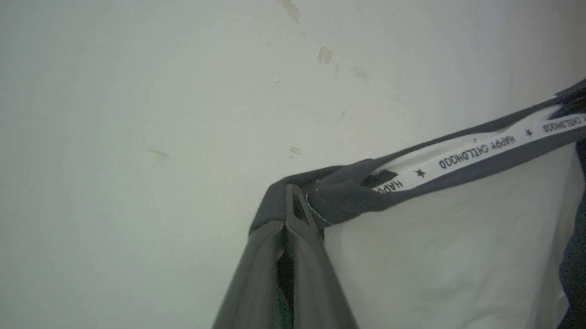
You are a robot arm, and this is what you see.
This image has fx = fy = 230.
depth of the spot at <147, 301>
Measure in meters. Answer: The spot at <147, 301> sits 0.20 m from the camera.
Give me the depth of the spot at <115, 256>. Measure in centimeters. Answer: The range from the camera to the spot at <115, 256> is 18 cm.
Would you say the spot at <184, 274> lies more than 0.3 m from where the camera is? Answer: no
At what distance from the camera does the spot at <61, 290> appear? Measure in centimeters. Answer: From the lens, the spot at <61, 290> is about 18 cm away.
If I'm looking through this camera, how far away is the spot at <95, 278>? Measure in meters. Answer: Looking through the camera, the spot at <95, 278> is about 0.18 m away.
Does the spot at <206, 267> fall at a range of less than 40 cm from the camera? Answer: yes
